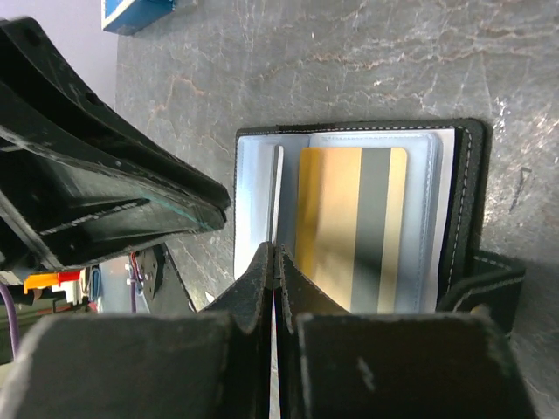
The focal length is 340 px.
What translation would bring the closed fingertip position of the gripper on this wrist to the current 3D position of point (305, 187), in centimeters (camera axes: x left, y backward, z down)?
(-1.5, -1.2, -2.9)

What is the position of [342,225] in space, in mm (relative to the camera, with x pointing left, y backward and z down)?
(-27, -145, 6)

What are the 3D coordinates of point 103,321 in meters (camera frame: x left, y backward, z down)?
(0.018, -0.034, 0.011)

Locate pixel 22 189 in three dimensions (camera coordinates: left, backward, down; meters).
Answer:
(0.108, -0.144, -0.009)

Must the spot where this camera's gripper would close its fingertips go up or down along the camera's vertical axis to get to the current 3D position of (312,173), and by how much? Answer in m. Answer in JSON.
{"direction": "up", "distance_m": 0.035}

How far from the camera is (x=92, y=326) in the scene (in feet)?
0.110

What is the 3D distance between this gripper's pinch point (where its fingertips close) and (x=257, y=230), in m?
0.024

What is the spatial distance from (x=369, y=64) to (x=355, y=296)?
0.096 m

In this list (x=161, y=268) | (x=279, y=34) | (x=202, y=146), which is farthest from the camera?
(x=161, y=268)

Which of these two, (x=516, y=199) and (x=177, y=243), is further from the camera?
(x=177, y=243)

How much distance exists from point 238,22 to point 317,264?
16.8 centimetres

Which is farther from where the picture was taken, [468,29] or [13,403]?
[468,29]

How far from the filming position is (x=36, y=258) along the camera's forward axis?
160 mm

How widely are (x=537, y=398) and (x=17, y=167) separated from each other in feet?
0.668

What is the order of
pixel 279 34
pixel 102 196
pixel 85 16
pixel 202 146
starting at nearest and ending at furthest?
pixel 102 196
pixel 279 34
pixel 202 146
pixel 85 16

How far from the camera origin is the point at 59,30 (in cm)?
53.7

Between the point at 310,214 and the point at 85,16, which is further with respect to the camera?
the point at 85,16

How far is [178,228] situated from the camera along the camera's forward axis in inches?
6.54

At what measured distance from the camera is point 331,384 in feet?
0.099

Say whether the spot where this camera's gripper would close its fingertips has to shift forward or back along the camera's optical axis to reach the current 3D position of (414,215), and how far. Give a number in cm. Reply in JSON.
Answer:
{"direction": "back", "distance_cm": 3.0}

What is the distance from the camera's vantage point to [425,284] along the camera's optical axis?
0.119m

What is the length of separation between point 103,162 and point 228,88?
0.407 ft

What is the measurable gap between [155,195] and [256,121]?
3.43 inches

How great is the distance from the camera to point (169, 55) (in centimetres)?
33.4

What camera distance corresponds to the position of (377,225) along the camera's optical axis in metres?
0.131

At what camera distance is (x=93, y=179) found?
5.90 inches

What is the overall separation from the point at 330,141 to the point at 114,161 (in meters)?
0.094
